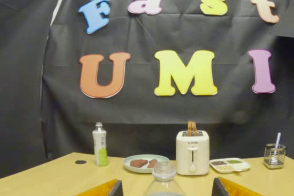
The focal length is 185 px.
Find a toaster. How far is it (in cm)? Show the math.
Location: (192, 152)
Edges: (176, 152), (209, 152)
Apparent size = 209 - 176 = 33 px
True size ≈ 11.9 cm
Depth = focal length · true size / apparent size = 185 · 11.9 / 33 = 66.7 cm
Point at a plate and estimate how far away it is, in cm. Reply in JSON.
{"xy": [145, 163], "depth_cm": 74.5}
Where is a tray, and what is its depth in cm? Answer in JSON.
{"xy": [230, 164], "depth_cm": 70.2}
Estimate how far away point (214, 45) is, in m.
0.985
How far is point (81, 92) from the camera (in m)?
0.970
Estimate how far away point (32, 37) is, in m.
0.812
